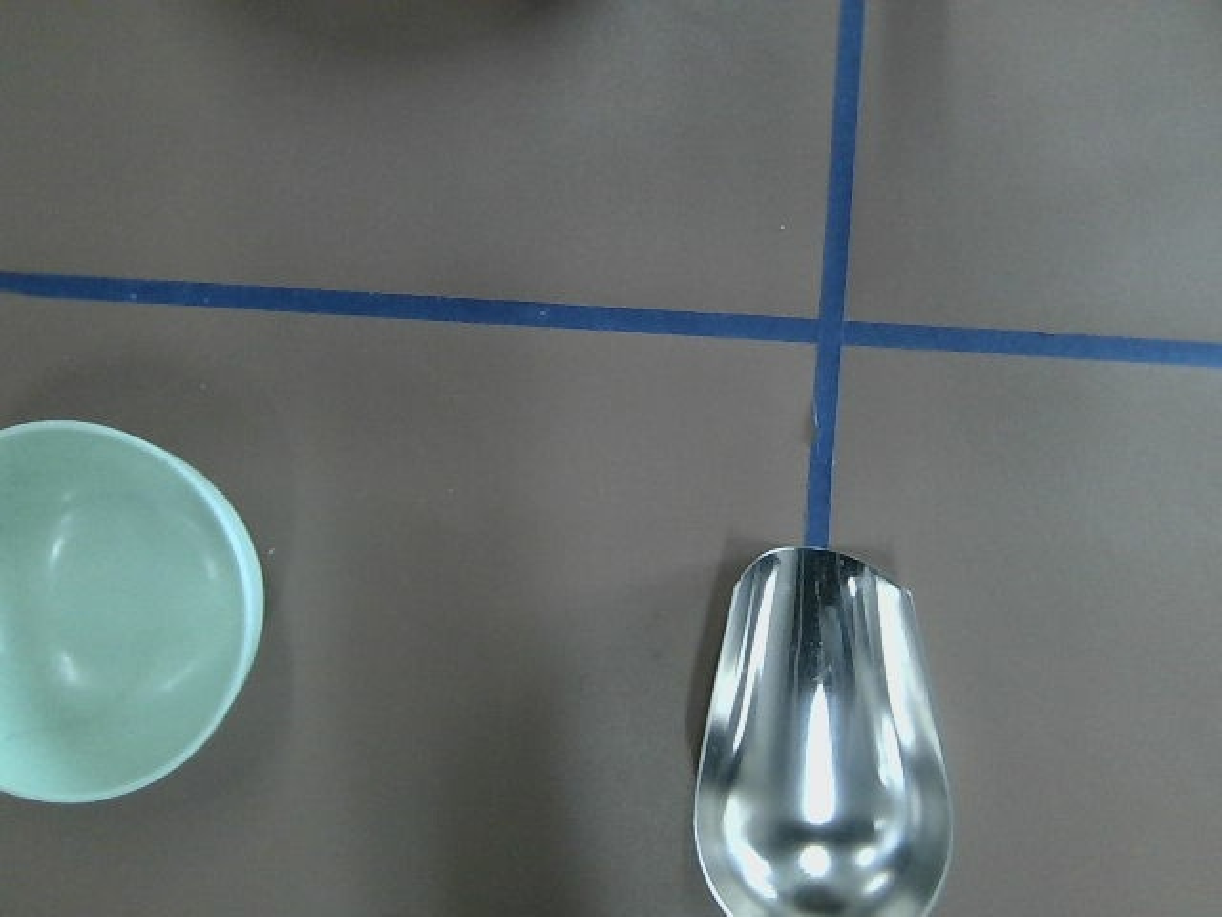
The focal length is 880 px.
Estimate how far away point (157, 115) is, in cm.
36.2
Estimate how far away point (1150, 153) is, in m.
0.357
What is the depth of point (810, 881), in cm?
33.5
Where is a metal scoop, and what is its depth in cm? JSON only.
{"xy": [823, 755], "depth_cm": 33.8}
